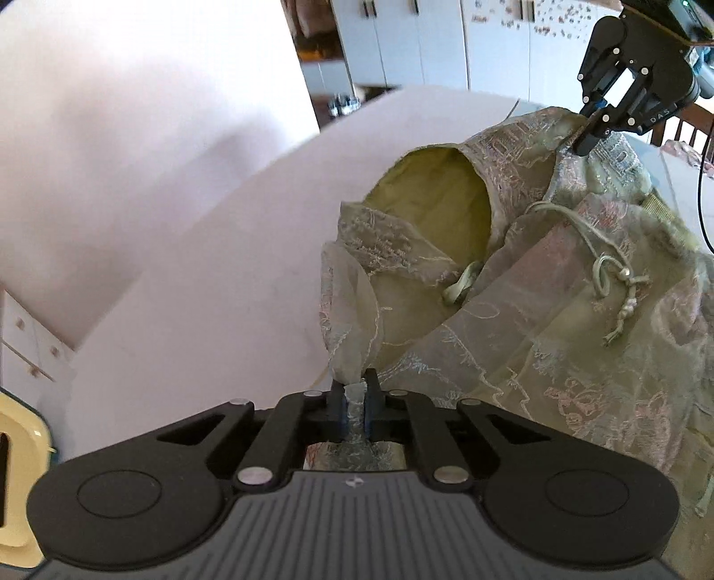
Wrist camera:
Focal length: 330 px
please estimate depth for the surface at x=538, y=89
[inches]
55.4

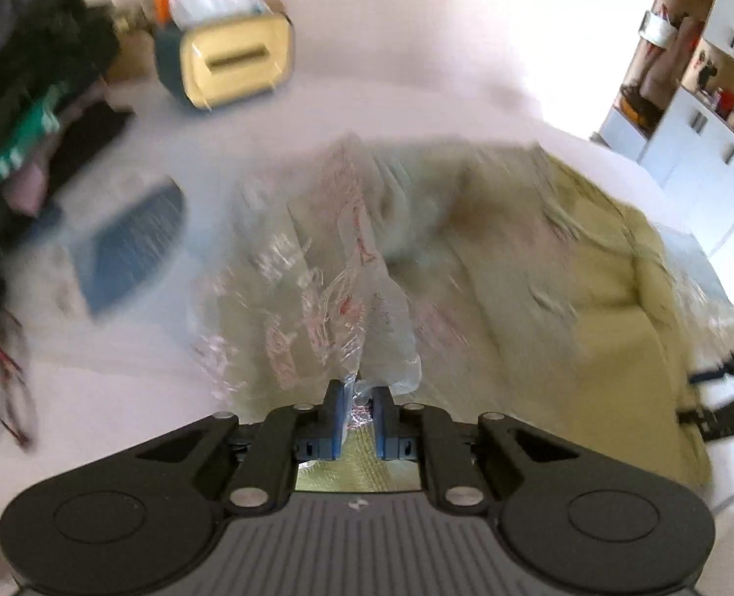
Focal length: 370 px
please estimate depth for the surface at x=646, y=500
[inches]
1.8

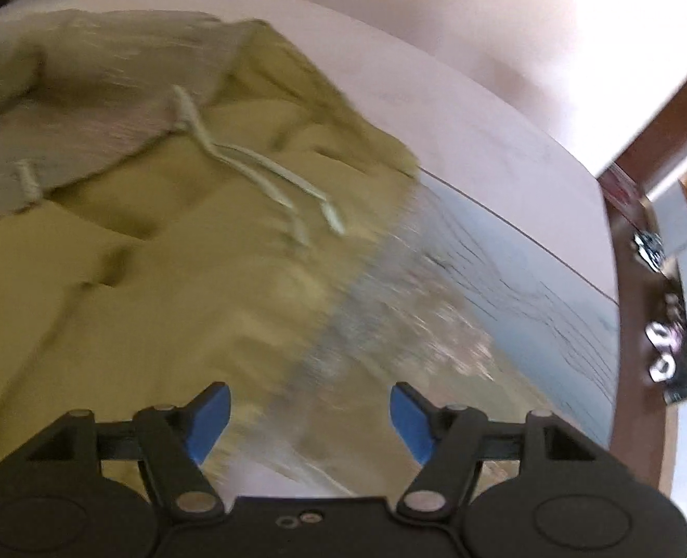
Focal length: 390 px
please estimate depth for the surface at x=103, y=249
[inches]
7.5

